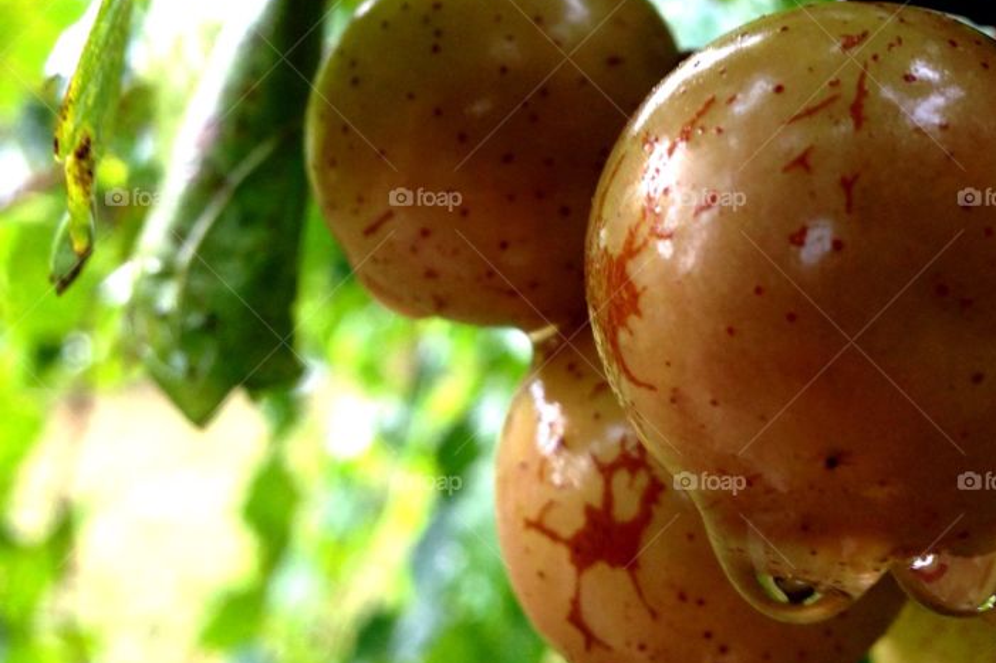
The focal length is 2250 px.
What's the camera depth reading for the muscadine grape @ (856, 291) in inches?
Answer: about 3.6 in
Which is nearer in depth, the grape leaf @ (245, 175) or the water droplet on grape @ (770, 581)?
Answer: the water droplet on grape
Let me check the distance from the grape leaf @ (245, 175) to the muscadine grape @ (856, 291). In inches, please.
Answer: about 1.9 in
